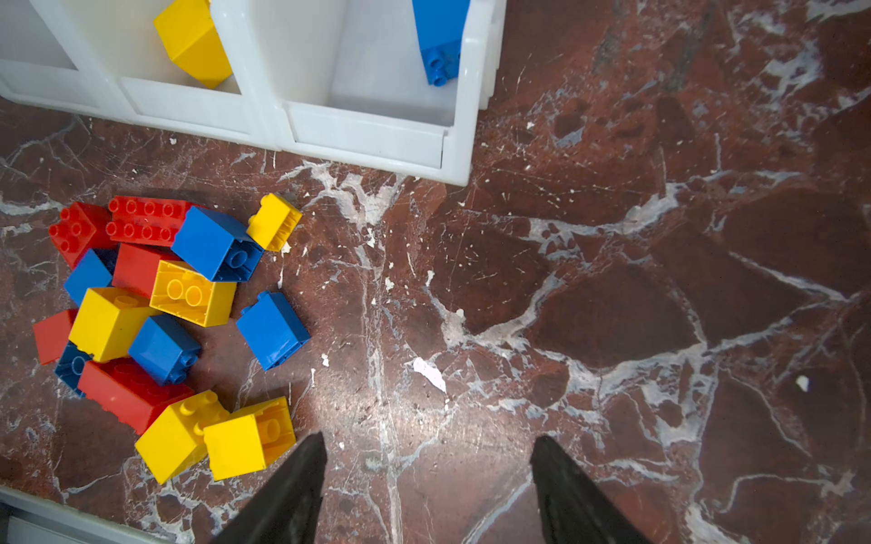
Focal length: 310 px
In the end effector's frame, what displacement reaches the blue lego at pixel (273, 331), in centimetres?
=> The fingertips will meet the blue lego at pixel (273, 331) after a gripper-frame move of 9.9 centimeters left, 3.8 centimeters down and 10.7 centimeters forward.
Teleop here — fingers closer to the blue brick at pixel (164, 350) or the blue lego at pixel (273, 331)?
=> Closer one's the blue lego.
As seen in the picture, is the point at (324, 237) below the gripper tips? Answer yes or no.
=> No.
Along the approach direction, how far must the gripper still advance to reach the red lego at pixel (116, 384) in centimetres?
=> 9.7 centimeters forward.
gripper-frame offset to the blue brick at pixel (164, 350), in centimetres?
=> In the end effector's own frame, reaching the blue brick at pixel (164, 350) takes a move of 18.7 centimeters left, 6.0 centimeters down and 11.6 centimeters forward.
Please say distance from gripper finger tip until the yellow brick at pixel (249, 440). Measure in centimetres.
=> My estimate: 15.1 centimeters.
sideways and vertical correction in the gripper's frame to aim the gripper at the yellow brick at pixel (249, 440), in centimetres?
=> Move the gripper 10.7 centimeters left and 8.5 centimeters down.
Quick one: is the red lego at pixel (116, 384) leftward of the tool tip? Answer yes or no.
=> yes
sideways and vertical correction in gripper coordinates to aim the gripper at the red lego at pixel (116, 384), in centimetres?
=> The sideways and vertical offset from the gripper's axis to the red lego at pixel (116, 384) is 21.2 centimeters left and 7.2 centimeters down.
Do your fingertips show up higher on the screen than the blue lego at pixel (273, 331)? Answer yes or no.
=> No.
